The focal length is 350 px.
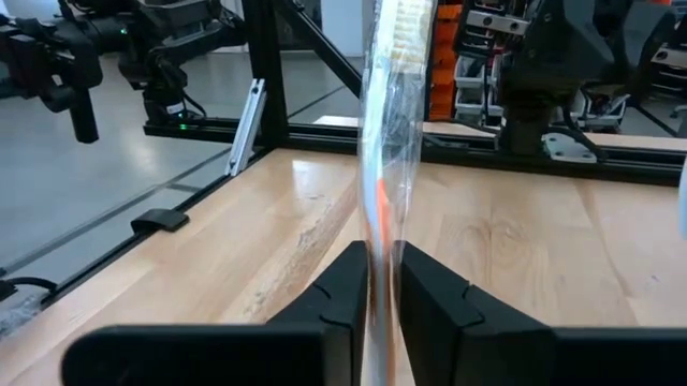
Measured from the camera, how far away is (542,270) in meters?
0.278

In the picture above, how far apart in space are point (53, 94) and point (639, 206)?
0.699 metres

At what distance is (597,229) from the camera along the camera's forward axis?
321 mm

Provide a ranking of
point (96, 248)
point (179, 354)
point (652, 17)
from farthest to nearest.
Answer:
point (96, 248)
point (652, 17)
point (179, 354)

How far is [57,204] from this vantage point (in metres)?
2.091

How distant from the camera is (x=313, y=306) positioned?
0.064m

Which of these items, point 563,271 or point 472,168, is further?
point 472,168

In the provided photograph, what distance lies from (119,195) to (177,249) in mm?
2215

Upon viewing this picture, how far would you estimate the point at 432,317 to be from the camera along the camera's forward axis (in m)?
0.071

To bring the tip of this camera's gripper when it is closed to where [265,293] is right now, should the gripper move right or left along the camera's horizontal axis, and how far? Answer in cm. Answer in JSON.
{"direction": "left", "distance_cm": 7.2}

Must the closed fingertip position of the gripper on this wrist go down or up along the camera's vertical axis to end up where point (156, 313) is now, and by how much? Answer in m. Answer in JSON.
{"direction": "down", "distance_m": 0.071}

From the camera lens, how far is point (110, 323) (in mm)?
251

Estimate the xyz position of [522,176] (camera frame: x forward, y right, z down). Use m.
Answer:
(0.424, 0.220, -0.022)

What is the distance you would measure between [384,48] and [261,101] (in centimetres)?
41.7

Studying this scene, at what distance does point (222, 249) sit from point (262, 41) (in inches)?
11.89

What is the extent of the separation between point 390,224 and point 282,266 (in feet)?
0.689

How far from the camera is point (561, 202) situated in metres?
0.368

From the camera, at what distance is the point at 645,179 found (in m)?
0.390

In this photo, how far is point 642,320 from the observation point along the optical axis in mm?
232

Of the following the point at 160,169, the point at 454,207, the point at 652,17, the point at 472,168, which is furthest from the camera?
the point at 160,169

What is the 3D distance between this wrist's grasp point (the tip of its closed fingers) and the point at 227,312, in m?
0.188

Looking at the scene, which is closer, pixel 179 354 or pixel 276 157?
pixel 179 354

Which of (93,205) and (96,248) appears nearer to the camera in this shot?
(96,248)

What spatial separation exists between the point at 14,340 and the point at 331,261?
0.233 metres

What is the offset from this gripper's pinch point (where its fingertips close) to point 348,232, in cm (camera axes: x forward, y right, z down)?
(23.0, -0.6, 1.8)

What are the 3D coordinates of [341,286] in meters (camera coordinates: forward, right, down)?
(0.073, 0.000, 0.019)

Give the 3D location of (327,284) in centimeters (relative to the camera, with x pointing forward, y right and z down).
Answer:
(7.3, -0.3, 1.9)
